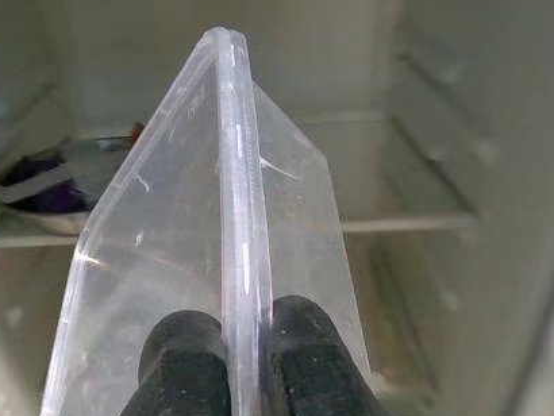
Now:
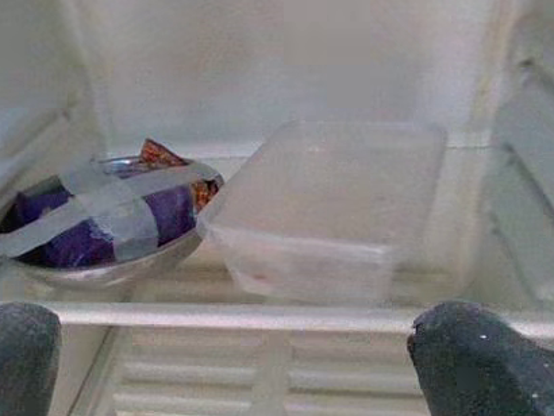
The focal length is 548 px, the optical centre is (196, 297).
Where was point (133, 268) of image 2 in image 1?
hidden
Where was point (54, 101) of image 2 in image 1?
[41, 86]
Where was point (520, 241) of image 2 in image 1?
[407, 187]
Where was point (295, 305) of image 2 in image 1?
hidden
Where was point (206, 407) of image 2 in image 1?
hidden
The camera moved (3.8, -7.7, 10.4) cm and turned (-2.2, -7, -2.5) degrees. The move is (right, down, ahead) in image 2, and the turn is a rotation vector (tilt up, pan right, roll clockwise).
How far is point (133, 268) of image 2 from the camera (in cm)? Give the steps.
In image 1: hidden, so can't triangulate
Estimated depth: about 31.1 cm
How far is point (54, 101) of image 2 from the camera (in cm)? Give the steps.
In image 1: (41, 86)
Lens distortion: small
With the camera's turn undone = (41, 86) rotated by (2.2, 7, 2.5) degrees = (119, 62)
Disparity in x = 119 - 54 = 65 px
Pixels from centre = 119 - 196 = -77 px
Depth = (focal length * move right - pixels from centre * move ahead) / disparity = (548 * 3.8 - (-77) * 10.4) / 65 = (2082.4 - (-800.8)) / 65 = 2883.2 / 65 = 44.4 cm
